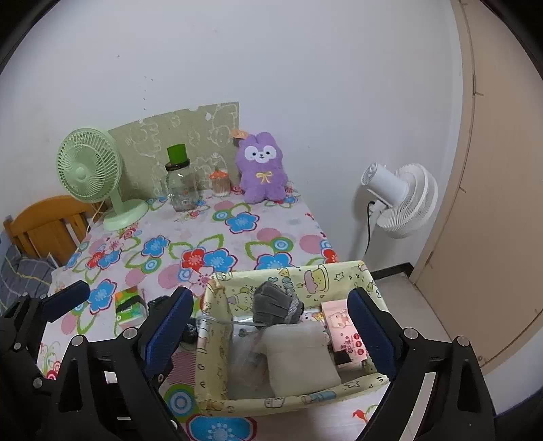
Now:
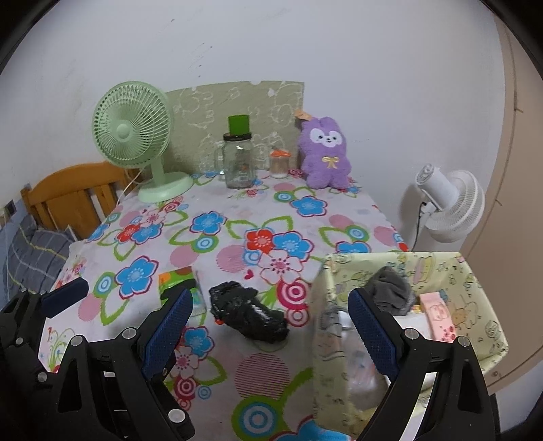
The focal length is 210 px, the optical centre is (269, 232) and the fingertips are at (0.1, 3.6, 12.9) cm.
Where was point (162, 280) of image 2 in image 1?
[116, 298]
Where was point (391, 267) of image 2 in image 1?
[272, 281]
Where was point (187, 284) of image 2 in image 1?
[134, 299]
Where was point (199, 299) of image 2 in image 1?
[141, 311]
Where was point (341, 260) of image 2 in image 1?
[223, 278]
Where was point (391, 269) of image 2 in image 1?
[271, 284]
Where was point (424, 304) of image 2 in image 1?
[325, 312]
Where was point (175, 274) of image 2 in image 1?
[125, 292]
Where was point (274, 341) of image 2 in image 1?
[192, 342]
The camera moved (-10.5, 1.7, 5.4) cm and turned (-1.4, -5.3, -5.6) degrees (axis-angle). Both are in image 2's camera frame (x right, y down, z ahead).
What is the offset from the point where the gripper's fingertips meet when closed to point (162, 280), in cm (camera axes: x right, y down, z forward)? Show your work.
Match in image 1: (116, 298)
Lens distortion: too large to triangulate
Estimated depth ≈ 26.1 cm
Right of the camera ≈ -15.1 cm
Down from the camera ≈ 6.8 cm
Offset = (right, down, depth) − fingertips = (-15.1, 6.8, 26.1) − (0.1, 3.6, 12.9) = (-15.2, 3.2, 13.2) cm
Between the fingers? no
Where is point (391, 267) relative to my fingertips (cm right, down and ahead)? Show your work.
Match in image 1: (272, 281)
Lens distortion: too large to triangulate
Estimated depth ≈ 19.2 cm
Right of the camera ≈ 12.8 cm
Down from the camera ≈ 3.6 cm
Offset = (right, down, depth) − fingertips = (12.8, 3.6, 19.2) − (0.1, 3.6, 12.9) = (12.7, 0.0, 6.3) cm
Between the fingers? no
